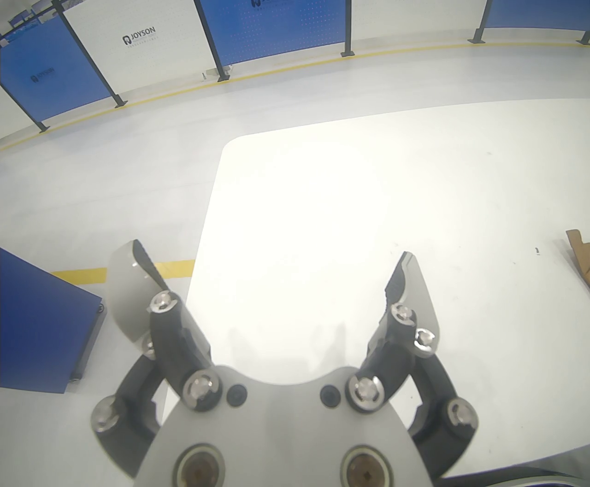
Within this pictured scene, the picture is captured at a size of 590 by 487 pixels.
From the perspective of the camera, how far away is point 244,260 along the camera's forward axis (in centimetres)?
33.0

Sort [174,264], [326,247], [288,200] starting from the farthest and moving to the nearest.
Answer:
[174,264]
[288,200]
[326,247]

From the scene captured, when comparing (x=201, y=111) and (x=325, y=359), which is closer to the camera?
(x=325, y=359)

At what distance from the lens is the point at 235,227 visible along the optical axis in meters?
0.367

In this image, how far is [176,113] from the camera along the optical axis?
234.8 cm

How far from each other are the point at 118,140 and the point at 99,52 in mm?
1255

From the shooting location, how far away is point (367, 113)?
174.0 cm

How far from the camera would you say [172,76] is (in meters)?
2.673

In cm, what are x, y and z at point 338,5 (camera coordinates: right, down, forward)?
(54.0, -247.7, 212.3)

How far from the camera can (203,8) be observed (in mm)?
2116

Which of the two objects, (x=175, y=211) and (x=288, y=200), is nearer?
(x=288, y=200)

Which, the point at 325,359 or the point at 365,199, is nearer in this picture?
the point at 325,359

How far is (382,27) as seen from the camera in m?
2.274

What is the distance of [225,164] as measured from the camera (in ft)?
1.546

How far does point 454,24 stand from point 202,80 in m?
2.998

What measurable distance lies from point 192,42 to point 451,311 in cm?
341.9

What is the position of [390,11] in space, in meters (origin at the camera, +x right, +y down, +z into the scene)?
(1.102, -2.463, 2.133)

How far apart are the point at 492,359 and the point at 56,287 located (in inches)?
51.67

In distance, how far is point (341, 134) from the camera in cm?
47.2

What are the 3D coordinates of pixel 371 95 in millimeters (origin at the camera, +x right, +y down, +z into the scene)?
(747, -1293, 1878)

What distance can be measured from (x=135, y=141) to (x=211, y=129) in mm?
845

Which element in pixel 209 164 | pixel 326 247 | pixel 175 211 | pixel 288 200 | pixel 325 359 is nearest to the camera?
pixel 325 359

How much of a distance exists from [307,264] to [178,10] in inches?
128.28
